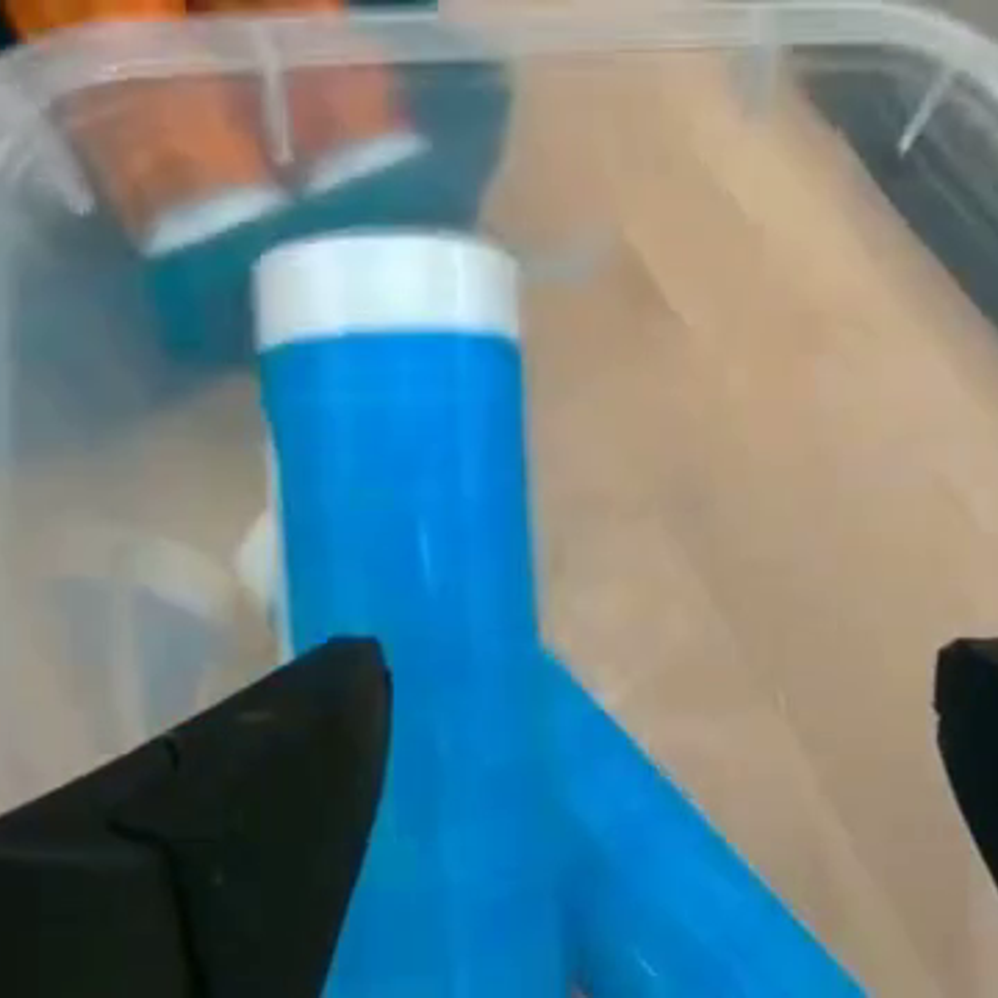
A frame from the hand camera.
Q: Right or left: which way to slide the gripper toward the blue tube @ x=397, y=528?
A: left
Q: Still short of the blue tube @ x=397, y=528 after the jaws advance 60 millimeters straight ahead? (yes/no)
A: no
